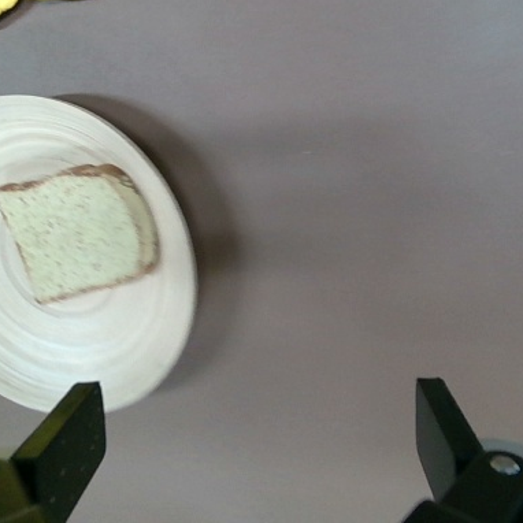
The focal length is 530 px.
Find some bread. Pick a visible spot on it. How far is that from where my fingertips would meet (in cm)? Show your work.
Where the fingertips would meet: pixel (260, 389), depth: about 16.4 cm
Bread: pixel (80, 222), depth: about 45.6 cm
Forward = object depth - fingertip depth = 45.6 - 16.4 = 29.2 cm
Right of the fingertips: about -17.5 cm
Down from the fingertips: about -3.7 cm
Total distance = sqrt(forward^2 + right^2 + down^2) = sqrt(29.2^2 + (-17.5)^2 + (-3.7)^2) = 34.2 cm
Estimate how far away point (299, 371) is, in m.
0.48
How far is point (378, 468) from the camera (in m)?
0.48
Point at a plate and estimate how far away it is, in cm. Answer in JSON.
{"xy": [119, 337], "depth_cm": 48.8}
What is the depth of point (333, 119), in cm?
42.0
